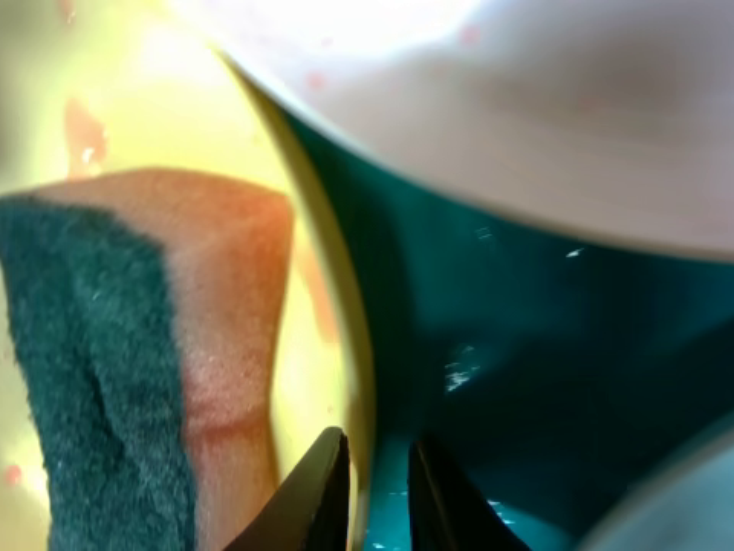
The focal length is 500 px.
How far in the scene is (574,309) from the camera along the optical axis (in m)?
0.08

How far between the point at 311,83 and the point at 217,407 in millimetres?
62

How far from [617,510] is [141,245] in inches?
3.53

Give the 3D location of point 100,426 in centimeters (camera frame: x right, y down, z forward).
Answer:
(-5.1, 2.9, 9.5)

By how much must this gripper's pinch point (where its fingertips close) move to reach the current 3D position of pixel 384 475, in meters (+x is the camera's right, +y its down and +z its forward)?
(0.002, 0.006, 0.005)

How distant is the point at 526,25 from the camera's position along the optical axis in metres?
0.07

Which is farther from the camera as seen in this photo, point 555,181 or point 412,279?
point 412,279

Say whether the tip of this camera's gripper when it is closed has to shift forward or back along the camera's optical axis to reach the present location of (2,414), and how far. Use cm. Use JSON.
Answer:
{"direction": "forward", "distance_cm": 6.8}

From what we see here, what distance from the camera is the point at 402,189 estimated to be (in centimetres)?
8.5

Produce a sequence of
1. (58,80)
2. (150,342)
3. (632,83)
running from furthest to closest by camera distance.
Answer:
(58,80)
(150,342)
(632,83)

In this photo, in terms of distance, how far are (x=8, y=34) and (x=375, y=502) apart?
132 mm

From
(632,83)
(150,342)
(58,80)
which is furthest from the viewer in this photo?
(58,80)

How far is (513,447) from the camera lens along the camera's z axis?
89 mm

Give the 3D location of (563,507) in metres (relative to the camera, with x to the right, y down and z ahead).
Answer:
(0.035, 0.041, 0.086)

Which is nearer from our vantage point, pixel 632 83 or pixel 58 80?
pixel 632 83

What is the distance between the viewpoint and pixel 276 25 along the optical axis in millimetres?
77

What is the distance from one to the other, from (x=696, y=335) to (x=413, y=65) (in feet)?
0.19

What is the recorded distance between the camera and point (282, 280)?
9.4cm

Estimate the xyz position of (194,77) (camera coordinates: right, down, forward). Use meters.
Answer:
(-0.033, -0.038, 0.094)

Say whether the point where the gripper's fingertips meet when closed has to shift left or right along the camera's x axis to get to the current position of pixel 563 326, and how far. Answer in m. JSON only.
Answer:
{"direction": "right", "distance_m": 0.030}

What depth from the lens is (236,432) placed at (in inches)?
3.99

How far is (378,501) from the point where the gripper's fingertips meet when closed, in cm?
1.4

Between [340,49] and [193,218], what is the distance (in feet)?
0.12

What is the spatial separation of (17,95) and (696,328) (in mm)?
150

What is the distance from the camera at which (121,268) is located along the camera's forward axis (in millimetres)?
81

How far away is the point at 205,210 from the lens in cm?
8.8

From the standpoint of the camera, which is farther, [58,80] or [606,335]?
[58,80]
